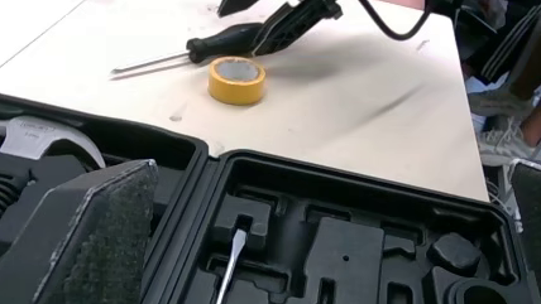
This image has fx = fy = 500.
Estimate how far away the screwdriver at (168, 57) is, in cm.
41.7
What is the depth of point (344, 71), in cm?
45.6
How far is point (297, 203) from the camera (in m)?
0.309
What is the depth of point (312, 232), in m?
0.294
